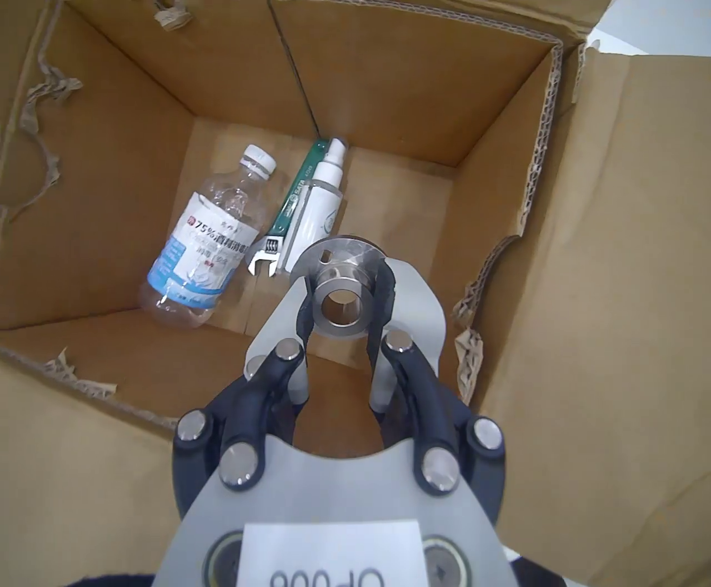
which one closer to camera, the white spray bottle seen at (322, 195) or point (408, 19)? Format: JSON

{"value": "point (408, 19)"}

